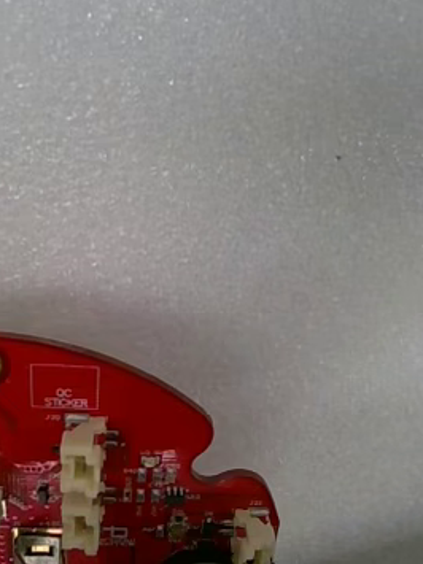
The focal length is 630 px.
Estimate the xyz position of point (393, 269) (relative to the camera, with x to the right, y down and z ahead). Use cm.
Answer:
(3.4, -0.2, 11.7)

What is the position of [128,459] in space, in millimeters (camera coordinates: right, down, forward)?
(-14, 29, 101)

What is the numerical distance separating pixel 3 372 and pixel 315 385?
2.36 inches

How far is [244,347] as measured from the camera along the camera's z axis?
117mm

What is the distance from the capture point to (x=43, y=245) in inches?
4.09

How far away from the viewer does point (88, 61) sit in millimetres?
95

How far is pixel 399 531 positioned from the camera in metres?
0.14

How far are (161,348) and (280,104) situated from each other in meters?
0.05

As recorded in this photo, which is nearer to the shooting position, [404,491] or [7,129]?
[7,129]

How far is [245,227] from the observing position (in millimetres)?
109

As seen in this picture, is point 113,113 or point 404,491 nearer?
point 113,113

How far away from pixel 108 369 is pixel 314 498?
6.3cm

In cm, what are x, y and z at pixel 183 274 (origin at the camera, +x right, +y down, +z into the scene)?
(-0.5, -0.1, 11.0)

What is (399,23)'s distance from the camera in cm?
10.0

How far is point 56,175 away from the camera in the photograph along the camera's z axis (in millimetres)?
100

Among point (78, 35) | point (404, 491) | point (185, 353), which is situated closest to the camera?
point (78, 35)

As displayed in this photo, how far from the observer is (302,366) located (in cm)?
12.1

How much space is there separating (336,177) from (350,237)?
0.01 metres

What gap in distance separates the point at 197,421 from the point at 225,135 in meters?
0.05

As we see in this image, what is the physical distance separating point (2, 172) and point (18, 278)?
0.02 m

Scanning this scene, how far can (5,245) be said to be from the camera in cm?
10.3

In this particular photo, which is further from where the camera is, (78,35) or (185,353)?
(185,353)

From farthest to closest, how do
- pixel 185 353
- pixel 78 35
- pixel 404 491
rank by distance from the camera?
pixel 404 491 > pixel 185 353 > pixel 78 35
